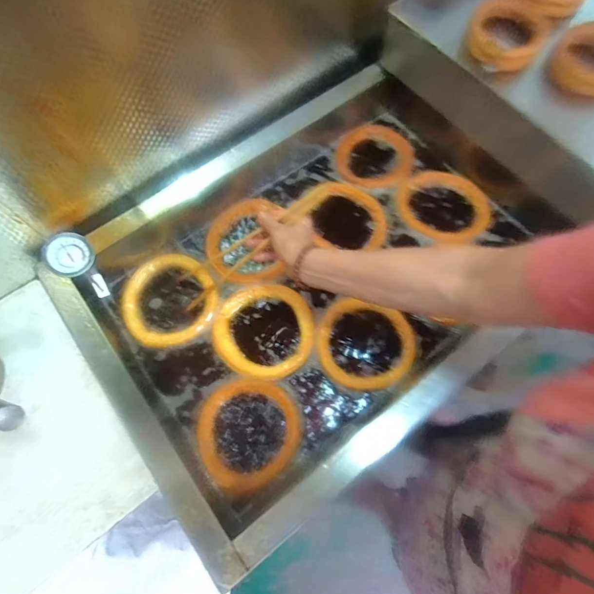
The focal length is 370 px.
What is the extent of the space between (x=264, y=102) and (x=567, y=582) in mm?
855

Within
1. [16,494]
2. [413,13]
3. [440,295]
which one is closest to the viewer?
[440,295]

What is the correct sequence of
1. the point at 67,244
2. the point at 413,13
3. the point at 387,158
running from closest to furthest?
the point at 67,244
the point at 387,158
the point at 413,13

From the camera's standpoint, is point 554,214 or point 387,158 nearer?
point 554,214

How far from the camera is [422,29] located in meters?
1.00

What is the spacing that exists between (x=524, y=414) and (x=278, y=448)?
1.293 ft

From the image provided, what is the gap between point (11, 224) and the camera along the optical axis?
0.61m

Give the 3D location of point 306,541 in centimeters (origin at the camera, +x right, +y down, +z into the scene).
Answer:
(3.0, 76.6, 115.4)

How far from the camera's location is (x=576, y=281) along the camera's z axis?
278 mm

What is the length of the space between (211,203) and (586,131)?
115.3cm

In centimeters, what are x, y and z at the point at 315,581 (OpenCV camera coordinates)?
(5.6, 87.8, 113.7)

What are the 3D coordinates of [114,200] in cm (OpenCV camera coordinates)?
(-33.1, -17.4, 67.1)

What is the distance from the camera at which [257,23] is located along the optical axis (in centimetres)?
79.9

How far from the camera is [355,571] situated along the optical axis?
3.825 ft

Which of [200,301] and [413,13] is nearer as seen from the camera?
[200,301]

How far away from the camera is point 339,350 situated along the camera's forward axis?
66.6cm

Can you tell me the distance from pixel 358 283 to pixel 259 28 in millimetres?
692

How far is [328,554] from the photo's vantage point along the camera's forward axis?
115.6cm

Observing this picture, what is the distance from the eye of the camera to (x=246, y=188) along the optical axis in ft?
2.52

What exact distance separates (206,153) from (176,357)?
1.278 feet

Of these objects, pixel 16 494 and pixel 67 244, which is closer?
pixel 67 244

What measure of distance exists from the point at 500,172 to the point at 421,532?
65.2cm

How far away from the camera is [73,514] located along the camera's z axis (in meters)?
0.53
